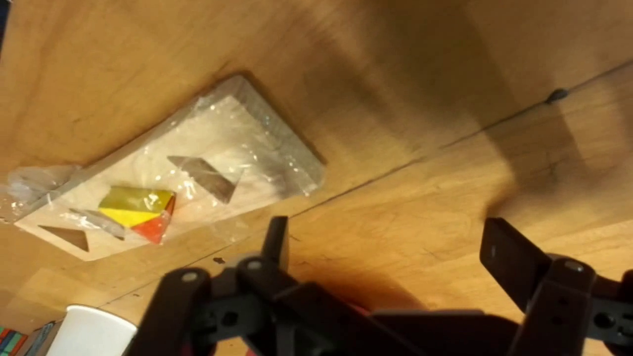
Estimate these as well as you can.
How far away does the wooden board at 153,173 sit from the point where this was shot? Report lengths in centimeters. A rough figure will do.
About 16 cm

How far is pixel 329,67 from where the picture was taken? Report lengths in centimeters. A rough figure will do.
About 12 cm

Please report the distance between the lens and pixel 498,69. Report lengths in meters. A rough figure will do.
About 0.11 m

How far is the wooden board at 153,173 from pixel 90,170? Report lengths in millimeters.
About 53 mm

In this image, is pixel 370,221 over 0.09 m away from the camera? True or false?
True

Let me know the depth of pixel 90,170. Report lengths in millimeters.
About 191 mm

